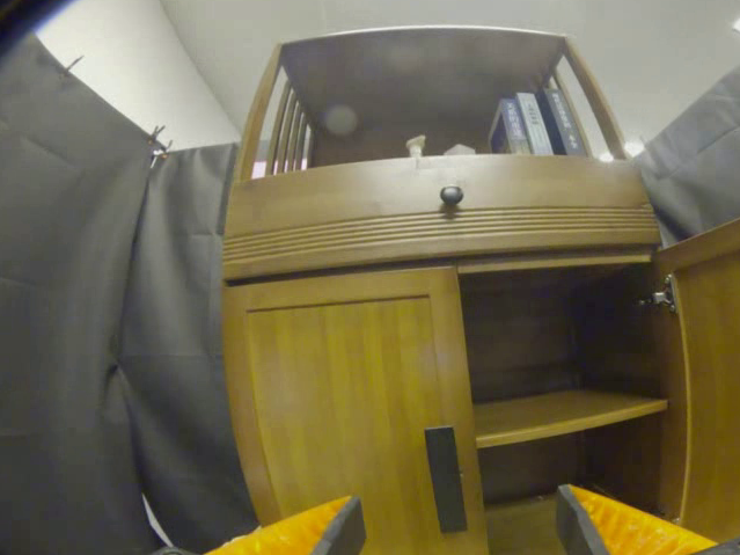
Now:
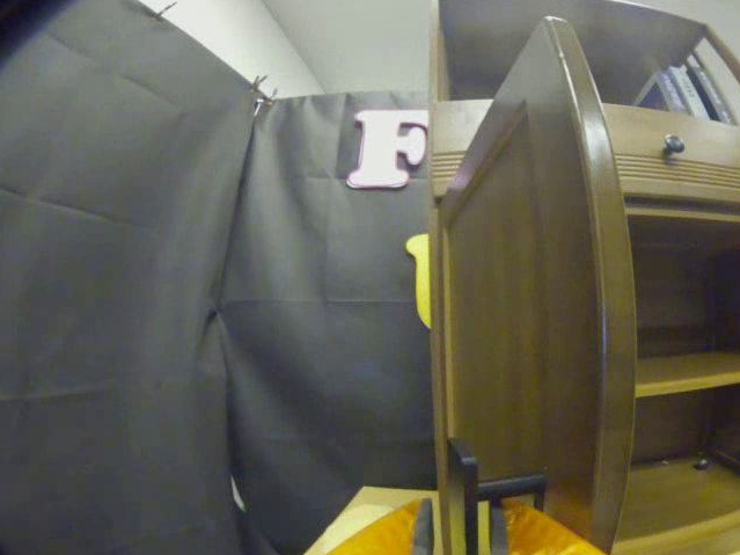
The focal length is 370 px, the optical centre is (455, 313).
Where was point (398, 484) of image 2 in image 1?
hidden
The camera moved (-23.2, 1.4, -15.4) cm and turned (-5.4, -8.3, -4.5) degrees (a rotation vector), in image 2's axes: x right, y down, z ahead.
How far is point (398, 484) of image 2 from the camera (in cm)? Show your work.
Same point in image 1: hidden, so can't triangulate
Estimated depth: about 101.0 cm
